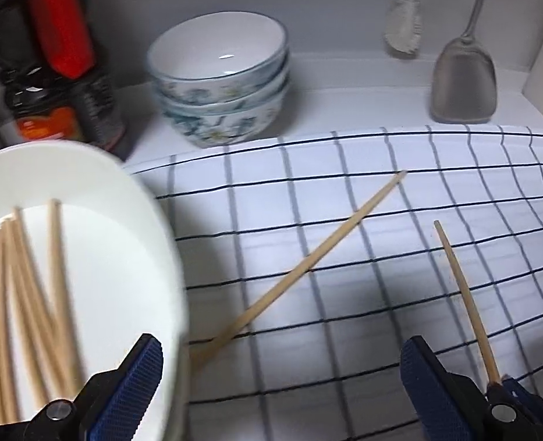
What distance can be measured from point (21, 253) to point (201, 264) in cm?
14.0

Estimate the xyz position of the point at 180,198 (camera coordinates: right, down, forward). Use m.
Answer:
(-0.071, -0.018, 0.271)

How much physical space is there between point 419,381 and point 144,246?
7.14 inches

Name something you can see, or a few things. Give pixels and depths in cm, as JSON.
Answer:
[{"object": "metal spatula", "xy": [465, 82], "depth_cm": 31.2}, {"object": "dark sauce bottle", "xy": [49, 53], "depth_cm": 21.2}, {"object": "hanging brush", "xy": [404, 29], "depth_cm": 33.8}]

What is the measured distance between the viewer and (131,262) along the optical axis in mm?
218

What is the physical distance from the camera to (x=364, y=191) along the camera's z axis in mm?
284

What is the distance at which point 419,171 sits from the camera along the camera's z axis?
29.8cm

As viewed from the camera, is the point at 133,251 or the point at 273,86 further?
the point at 273,86

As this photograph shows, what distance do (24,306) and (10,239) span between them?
6.3 centimetres

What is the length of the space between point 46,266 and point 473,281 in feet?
1.025

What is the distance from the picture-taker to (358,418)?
7.06 inches

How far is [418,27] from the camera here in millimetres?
337

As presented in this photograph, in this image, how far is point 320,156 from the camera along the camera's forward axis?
0.958 feet

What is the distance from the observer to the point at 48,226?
235 millimetres

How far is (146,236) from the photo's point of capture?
0.671ft

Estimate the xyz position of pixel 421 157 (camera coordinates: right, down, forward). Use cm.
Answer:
(13.6, -5.9, 30.2)

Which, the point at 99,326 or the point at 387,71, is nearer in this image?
the point at 99,326

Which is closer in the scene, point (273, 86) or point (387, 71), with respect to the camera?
point (273, 86)
